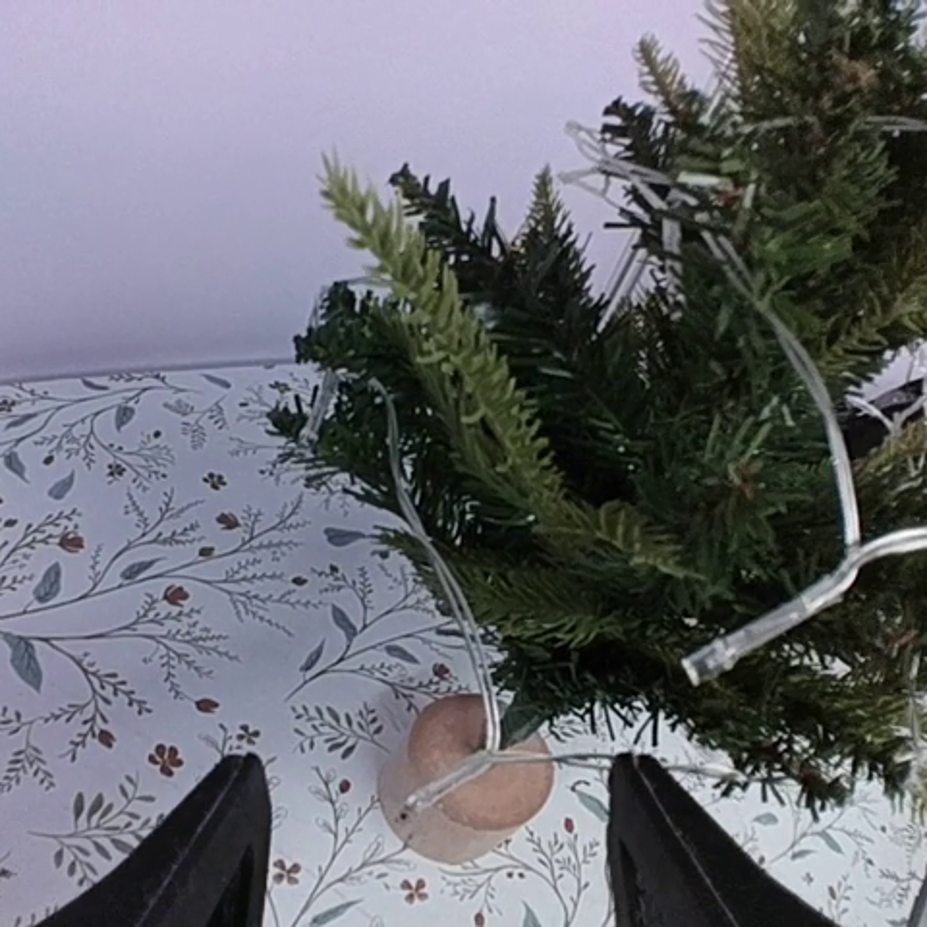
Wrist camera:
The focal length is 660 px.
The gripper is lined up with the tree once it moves 41 mm right and 5 mm up.
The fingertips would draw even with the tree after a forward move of 111 mm.
